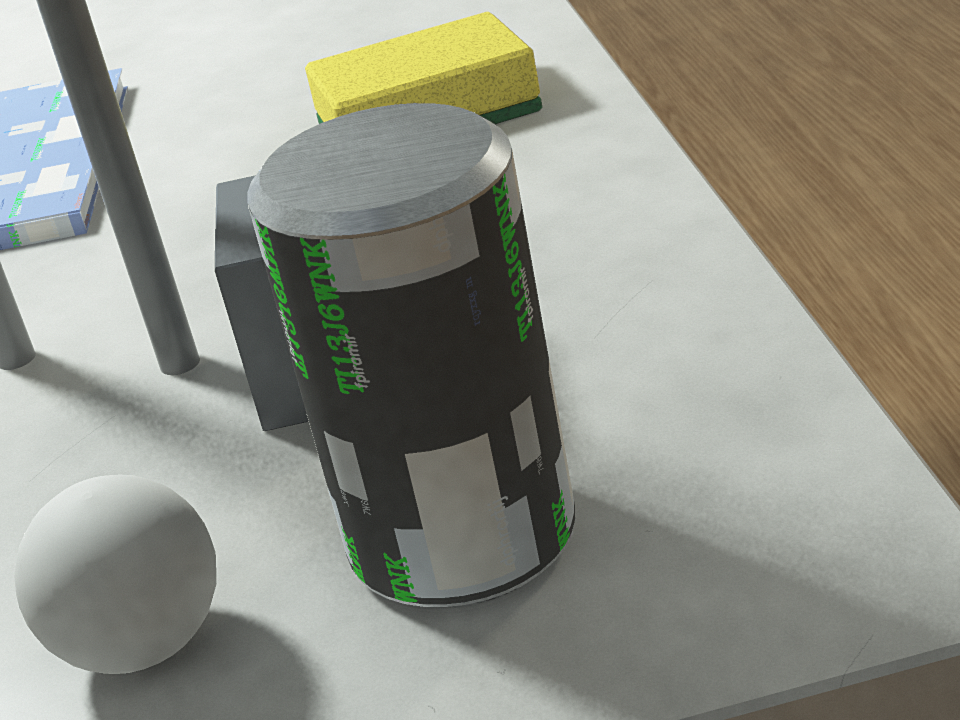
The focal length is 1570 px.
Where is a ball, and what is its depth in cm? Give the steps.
Position in the image: (115, 574)
Opposite edges: (14, 574), (215, 574)
Size in pixels = 215 - 14 = 201 px
True size ≈ 5.1 cm
Distance = focal length · true size / size in pixels = 1570 · 5.1 / 201 = 39.8 cm
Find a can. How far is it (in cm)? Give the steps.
Position in the image: (419, 349)
Opposite edges: (361, 111), (497, 596)
Size in pixels = √((497 - 361)² + (596 - 111)²) = 504 px
True size ≈ 13.2 cm
Distance = focal length · true size / size in pixels = 1570 · 13.2 / 504 = 41.1 cm
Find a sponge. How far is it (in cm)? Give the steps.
Position in the image: (433, 72)
Opposite edges: (317, 116), (533, 56)
Size in pixels = √((533 - 317)² + (116 - 56)²) = 224 px
True size ≈ 9.9 cm
Distance = focal length · true size / size in pixels = 1570 · 9.9 / 224 = 69.4 cm
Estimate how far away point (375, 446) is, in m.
0.392
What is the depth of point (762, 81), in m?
2.429
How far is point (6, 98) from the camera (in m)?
0.784
